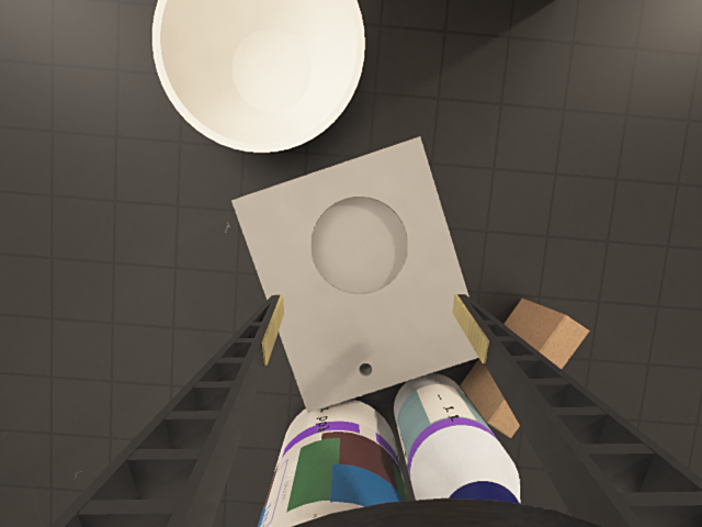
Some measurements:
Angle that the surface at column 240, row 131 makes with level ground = 49°
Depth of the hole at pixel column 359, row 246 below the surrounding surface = 4 mm
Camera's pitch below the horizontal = 85°
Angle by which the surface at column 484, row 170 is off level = 0°
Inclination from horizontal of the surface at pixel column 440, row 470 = 65°
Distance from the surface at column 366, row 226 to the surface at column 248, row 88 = 98 mm
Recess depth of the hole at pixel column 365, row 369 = 9 mm
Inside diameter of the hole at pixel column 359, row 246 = 48 mm
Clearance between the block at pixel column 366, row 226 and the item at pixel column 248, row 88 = 14 mm
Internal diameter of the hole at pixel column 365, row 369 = 7 mm
